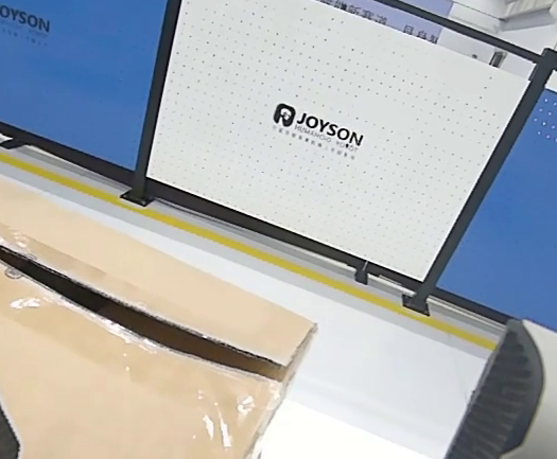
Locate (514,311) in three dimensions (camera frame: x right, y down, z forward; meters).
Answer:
(1.109, 0.412, 2.434)

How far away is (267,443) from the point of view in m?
0.458

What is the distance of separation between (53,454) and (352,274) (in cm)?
236.0

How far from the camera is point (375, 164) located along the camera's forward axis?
2.351 metres

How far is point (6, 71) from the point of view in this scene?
2.475 metres

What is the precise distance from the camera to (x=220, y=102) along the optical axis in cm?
236.6

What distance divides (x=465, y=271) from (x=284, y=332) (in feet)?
7.491

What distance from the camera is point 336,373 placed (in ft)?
5.634

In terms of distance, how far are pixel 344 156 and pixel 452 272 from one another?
0.749 metres

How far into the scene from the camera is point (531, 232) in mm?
2309

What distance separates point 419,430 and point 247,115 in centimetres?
150.2

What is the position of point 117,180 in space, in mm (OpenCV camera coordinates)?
(-809, -208, 2565)

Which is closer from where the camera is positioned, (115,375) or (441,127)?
(115,375)

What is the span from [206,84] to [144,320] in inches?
86.23

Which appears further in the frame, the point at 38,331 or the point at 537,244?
the point at 537,244

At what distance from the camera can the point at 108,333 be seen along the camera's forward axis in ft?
0.832

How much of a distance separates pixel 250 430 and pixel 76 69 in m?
2.500

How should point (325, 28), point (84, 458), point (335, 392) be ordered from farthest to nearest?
point (325, 28) → point (335, 392) → point (84, 458)

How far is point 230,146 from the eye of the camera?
2425mm

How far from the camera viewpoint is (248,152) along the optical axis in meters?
2.423

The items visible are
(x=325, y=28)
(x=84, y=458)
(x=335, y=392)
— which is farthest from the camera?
(x=325, y=28)

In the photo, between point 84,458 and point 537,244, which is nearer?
point 84,458

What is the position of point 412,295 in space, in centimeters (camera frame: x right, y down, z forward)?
(63.7, 35.2, 250.6)
